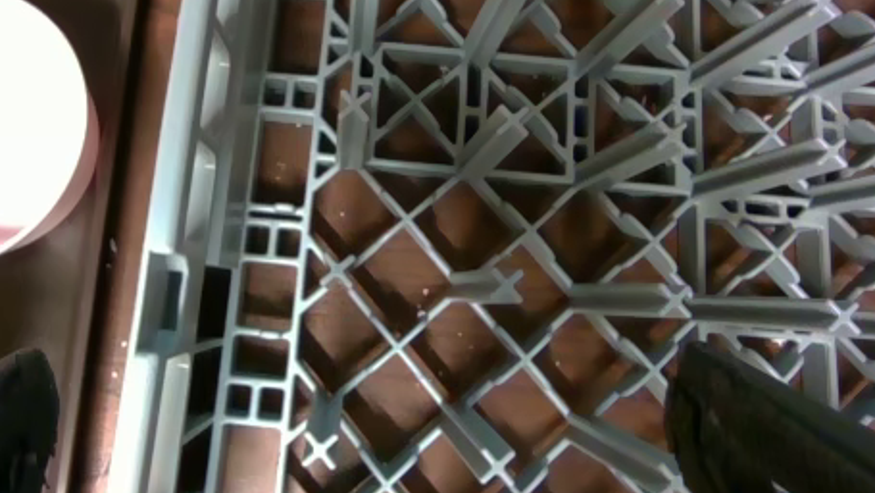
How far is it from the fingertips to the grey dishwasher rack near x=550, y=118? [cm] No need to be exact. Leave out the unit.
22

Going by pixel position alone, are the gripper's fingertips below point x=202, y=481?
no

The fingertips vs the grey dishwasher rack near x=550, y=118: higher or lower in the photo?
lower

